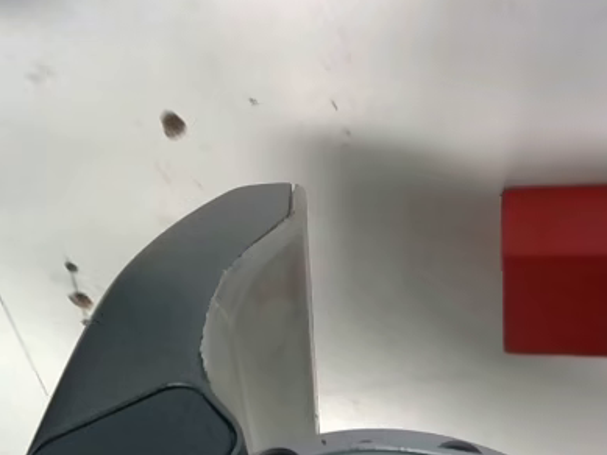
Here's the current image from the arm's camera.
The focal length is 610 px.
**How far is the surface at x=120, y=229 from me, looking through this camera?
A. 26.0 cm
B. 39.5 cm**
A

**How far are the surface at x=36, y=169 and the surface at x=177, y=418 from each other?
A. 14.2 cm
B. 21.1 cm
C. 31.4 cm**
B

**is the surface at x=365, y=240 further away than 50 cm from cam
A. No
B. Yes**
A

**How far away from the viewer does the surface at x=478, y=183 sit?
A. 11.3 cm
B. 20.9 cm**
B

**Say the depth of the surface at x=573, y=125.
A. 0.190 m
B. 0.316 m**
A

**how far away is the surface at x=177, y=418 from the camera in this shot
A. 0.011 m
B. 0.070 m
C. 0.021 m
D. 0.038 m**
B

